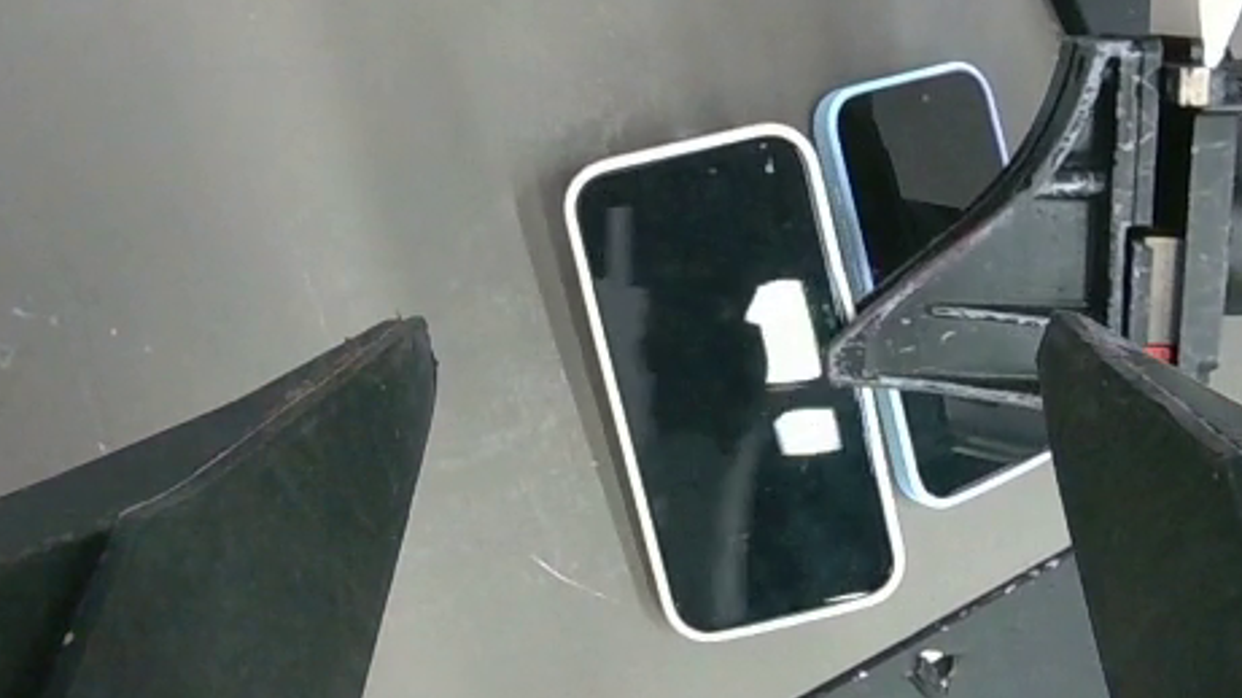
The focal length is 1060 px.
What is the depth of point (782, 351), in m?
0.340
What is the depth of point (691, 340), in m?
0.328
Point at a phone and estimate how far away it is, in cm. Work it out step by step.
Location: (715, 281)
Endpoints: (681, 145), (792, 622)
Span in pixels = √((792 - 681)² + (622 - 145)²) = 490 px
Actual span ≈ 15.8 cm
Distance = focal length × actual span / span in pixels = 1060 × 15.8 / 490 = 34.2 cm
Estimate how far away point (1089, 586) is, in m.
0.127
